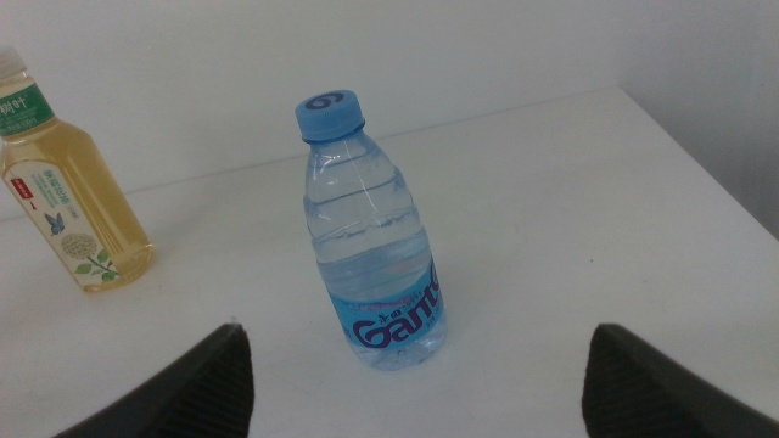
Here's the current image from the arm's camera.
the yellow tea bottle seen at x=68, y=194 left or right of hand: left
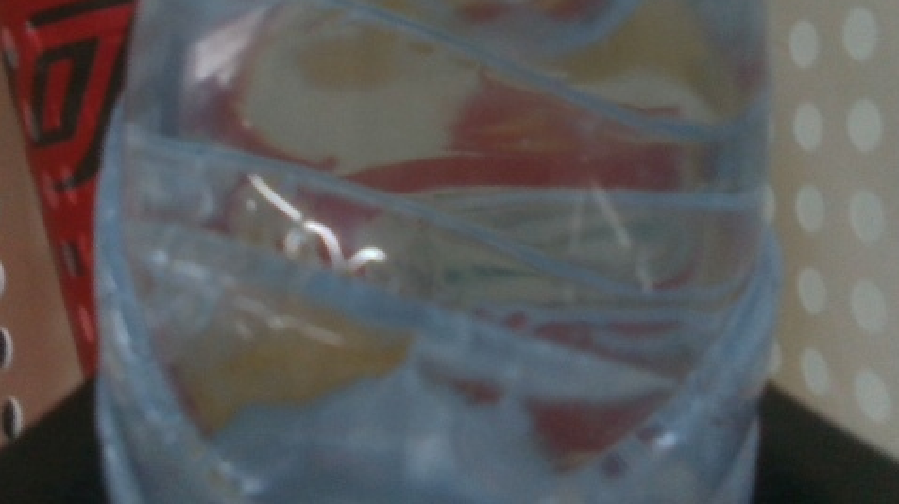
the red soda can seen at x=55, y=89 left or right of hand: left
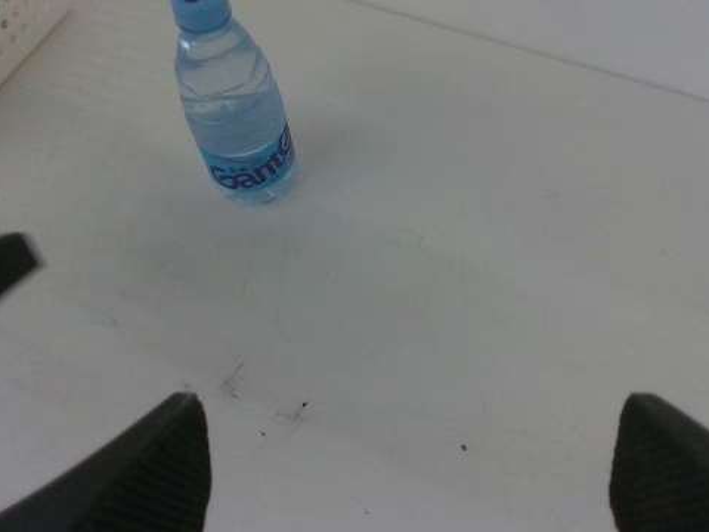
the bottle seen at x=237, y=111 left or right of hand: left
